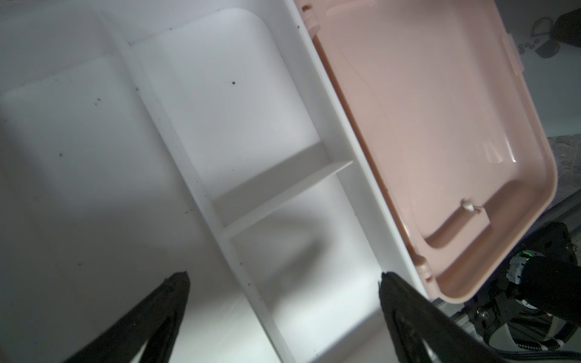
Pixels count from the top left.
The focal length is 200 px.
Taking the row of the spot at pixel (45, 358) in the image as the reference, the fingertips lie above it.
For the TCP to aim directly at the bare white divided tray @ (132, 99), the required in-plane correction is 7.8 centimeters left and 7.2 centimeters up.
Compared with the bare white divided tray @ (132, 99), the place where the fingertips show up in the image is lower.
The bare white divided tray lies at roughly 10.3 centimeters from the camera.
